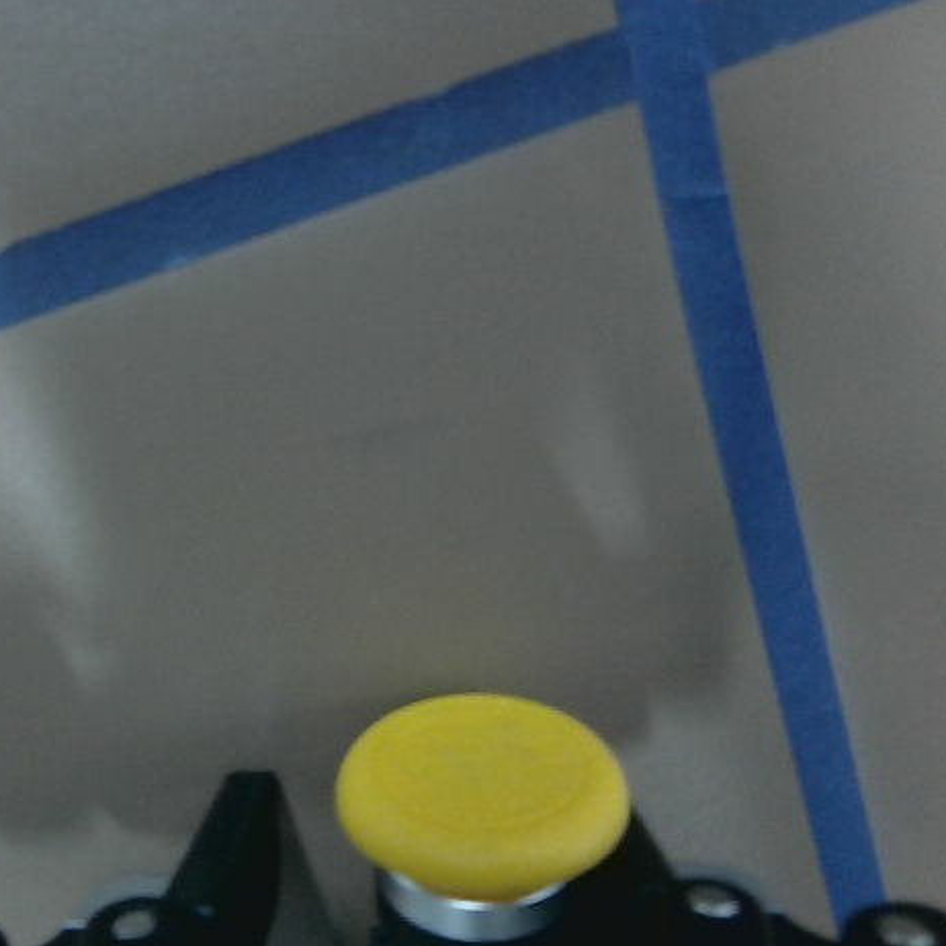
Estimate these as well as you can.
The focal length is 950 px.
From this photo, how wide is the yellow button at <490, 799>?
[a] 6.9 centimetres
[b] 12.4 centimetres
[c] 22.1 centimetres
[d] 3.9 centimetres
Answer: d
